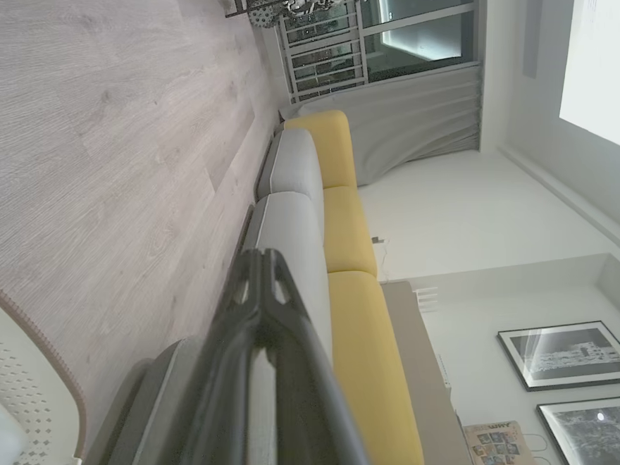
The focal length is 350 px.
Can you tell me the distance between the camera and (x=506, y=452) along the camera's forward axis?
1.608 m

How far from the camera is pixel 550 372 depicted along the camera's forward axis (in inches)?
82.31

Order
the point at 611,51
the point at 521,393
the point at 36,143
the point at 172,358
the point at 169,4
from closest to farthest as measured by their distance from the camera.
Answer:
the point at 36,143 < the point at 172,358 < the point at 169,4 < the point at 521,393 < the point at 611,51

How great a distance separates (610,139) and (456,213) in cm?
115.3

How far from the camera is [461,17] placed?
3.614m

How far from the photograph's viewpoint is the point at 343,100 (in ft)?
11.968

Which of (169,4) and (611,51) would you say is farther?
(611,51)

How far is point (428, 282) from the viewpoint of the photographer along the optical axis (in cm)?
251.6

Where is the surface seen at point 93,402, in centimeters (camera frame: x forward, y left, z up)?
(60.8, 40.4, -32.1)

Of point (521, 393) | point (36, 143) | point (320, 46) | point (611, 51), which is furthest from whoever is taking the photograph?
point (320, 46)

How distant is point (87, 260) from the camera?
641 mm

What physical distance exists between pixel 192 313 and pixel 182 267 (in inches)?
5.98

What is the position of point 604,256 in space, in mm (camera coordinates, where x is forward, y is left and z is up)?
(2492, -1988, -163)

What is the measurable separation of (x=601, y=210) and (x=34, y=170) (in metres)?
3.548

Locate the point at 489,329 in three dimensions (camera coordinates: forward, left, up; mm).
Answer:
(2388, -1158, -628)

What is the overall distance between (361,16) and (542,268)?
289.8cm

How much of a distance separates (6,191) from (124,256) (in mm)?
305

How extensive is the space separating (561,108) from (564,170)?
536 mm

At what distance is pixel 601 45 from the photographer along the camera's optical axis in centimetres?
253.8

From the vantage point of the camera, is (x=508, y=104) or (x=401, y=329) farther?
(x=508, y=104)

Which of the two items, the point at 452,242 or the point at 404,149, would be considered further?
the point at 404,149

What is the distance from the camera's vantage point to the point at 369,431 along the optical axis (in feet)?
4.455

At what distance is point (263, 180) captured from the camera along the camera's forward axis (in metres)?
2.088
